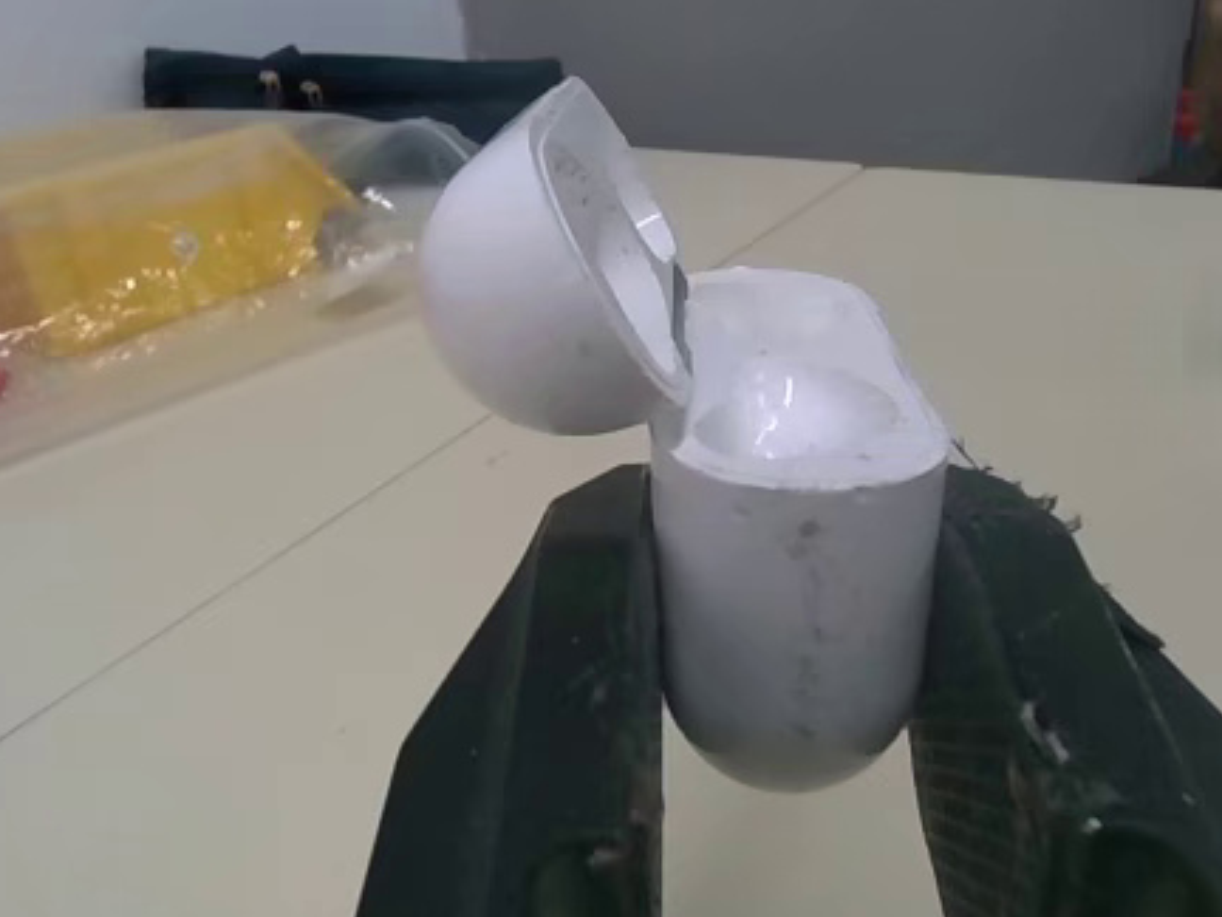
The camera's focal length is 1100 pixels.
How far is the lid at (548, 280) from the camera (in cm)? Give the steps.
True size ≈ 2.2 cm
Endpoints: (485, 149), (621, 429)
Size in pixels = √((621 − 485)² + (429 − 149)²) = 311 px
Depth = focal length × true size / size in pixels = 1100 × 2.2 / 311 = 7.8 cm
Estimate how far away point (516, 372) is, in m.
0.077
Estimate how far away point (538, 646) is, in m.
0.067
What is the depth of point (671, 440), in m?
0.075
